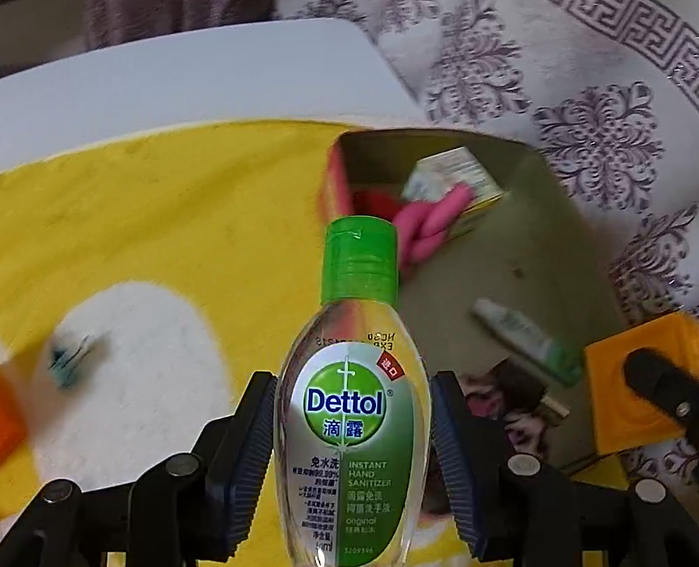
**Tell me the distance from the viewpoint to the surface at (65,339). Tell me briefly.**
Maybe 234 mm.

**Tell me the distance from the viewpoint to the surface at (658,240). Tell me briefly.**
Maybe 234 mm.

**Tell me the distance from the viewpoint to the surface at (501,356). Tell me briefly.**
Maybe 286 mm.

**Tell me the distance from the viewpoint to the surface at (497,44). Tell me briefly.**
Maybe 289 mm.

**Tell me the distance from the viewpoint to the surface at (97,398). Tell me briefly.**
Maybe 223 mm.

